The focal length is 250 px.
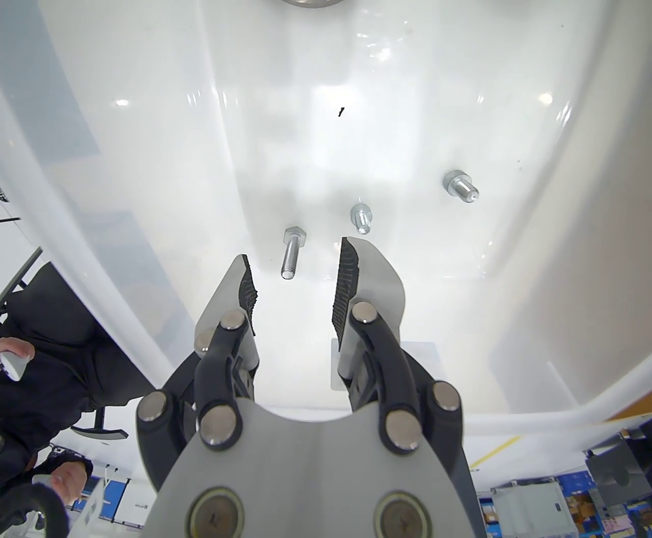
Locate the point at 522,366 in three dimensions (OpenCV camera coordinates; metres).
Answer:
(0.212, 0.105, 0.230)

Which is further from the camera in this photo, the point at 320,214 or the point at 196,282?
the point at 196,282

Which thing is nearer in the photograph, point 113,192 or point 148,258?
point 113,192

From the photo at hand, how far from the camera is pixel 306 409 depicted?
0.345 m

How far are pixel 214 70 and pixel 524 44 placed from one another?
0.140 metres

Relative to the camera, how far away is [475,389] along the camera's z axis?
10.86 inches

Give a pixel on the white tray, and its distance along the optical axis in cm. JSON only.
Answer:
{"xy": [127, 178], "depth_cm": 14.6}

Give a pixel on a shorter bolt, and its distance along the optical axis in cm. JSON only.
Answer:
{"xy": [361, 217], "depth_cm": 14.0}

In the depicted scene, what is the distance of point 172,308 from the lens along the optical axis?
0.223 metres

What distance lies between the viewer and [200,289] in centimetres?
20.5

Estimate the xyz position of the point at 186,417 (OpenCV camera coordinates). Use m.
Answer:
(-0.036, 0.044, 0.068)

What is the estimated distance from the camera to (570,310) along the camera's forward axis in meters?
0.174

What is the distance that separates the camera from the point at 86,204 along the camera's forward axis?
0.160 meters

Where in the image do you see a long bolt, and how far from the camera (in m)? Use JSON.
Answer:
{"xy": [294, 249], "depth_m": 0.147}

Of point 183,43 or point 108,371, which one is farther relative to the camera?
point 108,371

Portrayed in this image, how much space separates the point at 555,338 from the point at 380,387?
23.1cm

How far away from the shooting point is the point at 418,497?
4.6 centimetres

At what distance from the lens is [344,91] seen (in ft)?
0.366

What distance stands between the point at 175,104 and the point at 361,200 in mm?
110

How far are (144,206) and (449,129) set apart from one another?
0.185 metres
